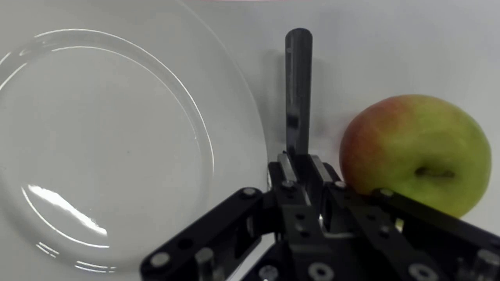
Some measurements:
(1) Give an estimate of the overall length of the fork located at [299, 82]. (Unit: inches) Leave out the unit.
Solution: 3.0
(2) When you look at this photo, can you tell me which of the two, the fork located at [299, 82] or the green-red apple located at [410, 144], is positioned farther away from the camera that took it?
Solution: fork
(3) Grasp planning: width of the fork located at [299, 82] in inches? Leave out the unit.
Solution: 0.6
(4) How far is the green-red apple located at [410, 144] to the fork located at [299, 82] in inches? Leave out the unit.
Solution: 2.7
